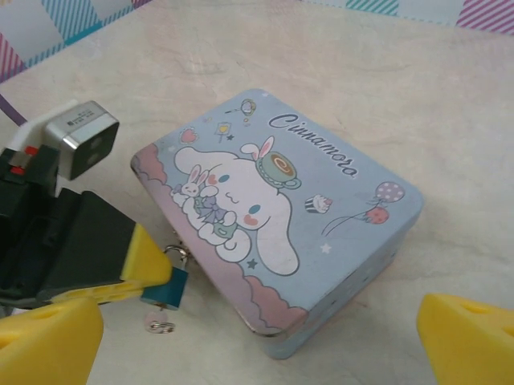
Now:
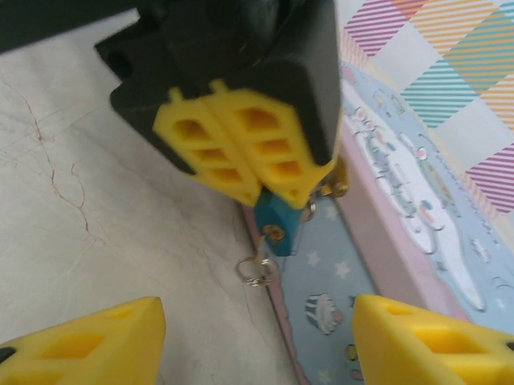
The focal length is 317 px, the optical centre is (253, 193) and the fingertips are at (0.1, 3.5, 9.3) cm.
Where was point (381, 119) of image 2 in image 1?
[220, 153]
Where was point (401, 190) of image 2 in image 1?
[224, 219]
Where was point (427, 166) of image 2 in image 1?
[270, 158]
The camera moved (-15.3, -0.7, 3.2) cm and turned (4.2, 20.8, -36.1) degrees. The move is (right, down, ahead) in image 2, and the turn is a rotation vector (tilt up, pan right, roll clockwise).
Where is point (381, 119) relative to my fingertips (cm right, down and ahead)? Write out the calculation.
In image 1: (220, 153)
Lens distortion: small
Without the rotation = (220, 153) rotated by (-4.2, -20.8, 36.1) degrees = (129, 123)
Parallax in x = 129 - 381 = -252 px
Pixels from centre = 129 - 253 = -124 px
Depth = (focal length · move right - pixels from centre · move ahead) / parallax = (317 · (-15.3) - (-124) · 3.2) / (-252) = (-4850.1 - (-396.8)) / (-252) = -4453.3 / (-252) = 17.7 cm
Right of the camera = (x - centre x) · depth / focal length = (381 - 253) · 17.7 / 317 = 7.1 cm
Down from the camera = (y - centre y) · depth / focal length = (119 - 193) · 17.7 / 317 = -4.1 cm
From the fingertips = (right, down, depth) - fingertips = (7.1, -4.1, 17.7) - (0.1, 3.5, 9.3) = (7.0, -7.6, 8.4) cm
If I closed now, would that point be between the fingertips? no
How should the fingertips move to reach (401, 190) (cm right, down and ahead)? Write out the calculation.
In image 1: (224, 219)
Lens distortion: small
Without the rotation = (224, 219) rotated by (-4.2, -20.8, 36.1) degrees = (87, 182)
Parallax in x = 87 - 401 = -314 px
Pixels from centre = 87 - 253 = -166 px
Depth = (focal length · move right - pixels from centre · move ahead) / parallax = (317 · (-15.3) - (-166) · 3.2) / (-314) = (-4850.1 - (-531.2)) / (-314) = -4318.9 / (-314) = 13.8 cm
Right of the camera = (x - centre x) · depth / focal length = (401 - 253) · 13.8 / 317 = 6.4 cm
Down from the camera = (y - centre y) · depth / focal length = (190 - 193) · 13.8 / 317 = -0.1 cm
From the fingertips = (right, down, depth) - fingertips = (6.4, -0.1, 13.8) - (0.1, 3.5, 9.3) = (6.3, -3.6, 4.5) cm
If I closed now, would that point be between the fingertips? no
